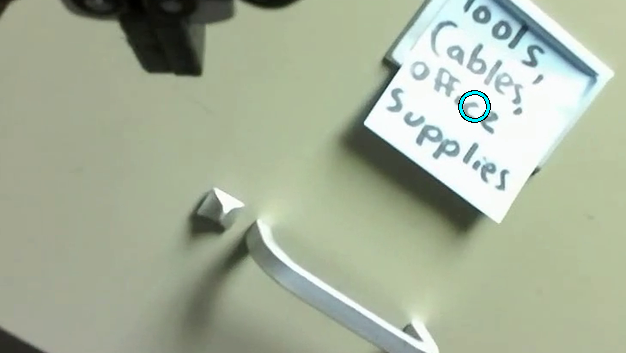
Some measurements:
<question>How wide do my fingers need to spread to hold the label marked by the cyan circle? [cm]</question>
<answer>7.6 centimeters</answer>
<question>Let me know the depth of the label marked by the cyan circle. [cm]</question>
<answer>26.6 centimeters</answer>
